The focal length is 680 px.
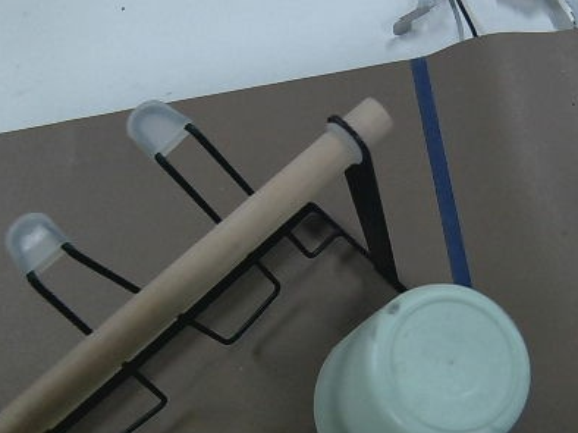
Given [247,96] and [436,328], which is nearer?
[436,328]

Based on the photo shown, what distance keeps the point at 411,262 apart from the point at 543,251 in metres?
0.07

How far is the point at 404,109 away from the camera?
427 mm

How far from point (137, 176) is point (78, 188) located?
0.127 ft

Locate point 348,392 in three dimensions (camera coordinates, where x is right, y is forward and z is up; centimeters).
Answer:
(2.1, 23.6, -6.2)

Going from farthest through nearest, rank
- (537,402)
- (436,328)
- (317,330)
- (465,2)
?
(465,2)
(317,330)
(537,402)
(436,328)

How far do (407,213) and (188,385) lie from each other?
0.526 feet

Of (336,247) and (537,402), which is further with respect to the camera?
(336,247)

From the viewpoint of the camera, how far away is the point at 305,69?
0.58 meters

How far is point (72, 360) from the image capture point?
0.22 metres

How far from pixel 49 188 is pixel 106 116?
60mm

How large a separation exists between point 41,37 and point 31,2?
41 mm

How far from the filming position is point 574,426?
33.8 centimetres

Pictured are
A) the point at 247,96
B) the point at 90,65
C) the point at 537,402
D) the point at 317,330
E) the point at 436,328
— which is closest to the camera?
the point at 436,328

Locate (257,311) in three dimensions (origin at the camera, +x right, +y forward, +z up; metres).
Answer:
(-0.018, 0.391, -0.055)

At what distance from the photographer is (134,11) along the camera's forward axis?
0.64 meters

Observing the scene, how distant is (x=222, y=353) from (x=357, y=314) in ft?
0.26

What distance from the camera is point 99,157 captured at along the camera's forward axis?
456mm

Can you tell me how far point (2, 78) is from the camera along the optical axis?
0.64 meters

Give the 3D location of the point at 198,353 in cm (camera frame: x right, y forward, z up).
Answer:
(-5.2, 39.3, -7.8)

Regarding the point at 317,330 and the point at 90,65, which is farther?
the point at 90,65

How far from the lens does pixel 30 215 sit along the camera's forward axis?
0.45m

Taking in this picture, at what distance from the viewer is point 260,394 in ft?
1.24
